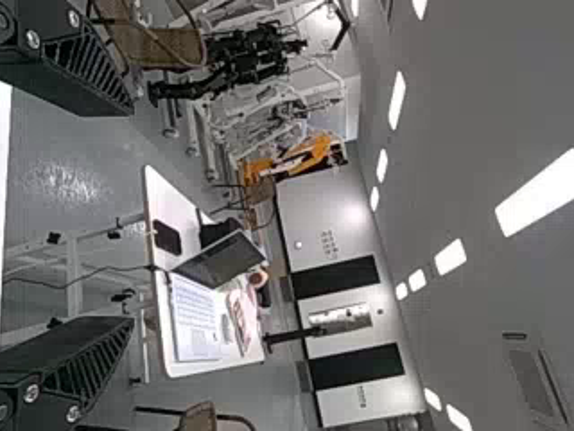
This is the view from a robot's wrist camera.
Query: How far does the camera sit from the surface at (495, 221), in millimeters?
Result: The camera is 3542 mm from the surface at (495, 221).
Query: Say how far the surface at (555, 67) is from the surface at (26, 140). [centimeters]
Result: Roughly 292.9 cm in a straight line.
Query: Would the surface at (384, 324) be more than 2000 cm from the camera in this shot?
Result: nope
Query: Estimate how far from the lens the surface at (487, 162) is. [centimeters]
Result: Around 344.9 cm.
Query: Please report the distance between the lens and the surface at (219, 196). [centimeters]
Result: 490.5 cm from the camera.
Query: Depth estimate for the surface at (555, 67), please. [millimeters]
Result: Roughly 2402 mm.
